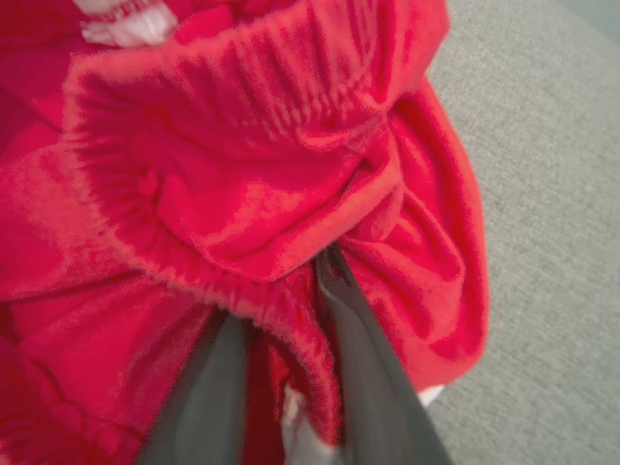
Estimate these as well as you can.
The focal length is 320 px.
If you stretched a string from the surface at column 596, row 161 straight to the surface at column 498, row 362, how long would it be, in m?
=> 0.09 metres
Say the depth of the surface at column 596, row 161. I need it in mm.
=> 118 millimetres
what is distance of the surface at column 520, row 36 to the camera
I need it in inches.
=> 5 inches
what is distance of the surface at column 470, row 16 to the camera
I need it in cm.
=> 13 centimetres
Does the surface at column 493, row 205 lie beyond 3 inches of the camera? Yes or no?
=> yes
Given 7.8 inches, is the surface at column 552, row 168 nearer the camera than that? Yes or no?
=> yes
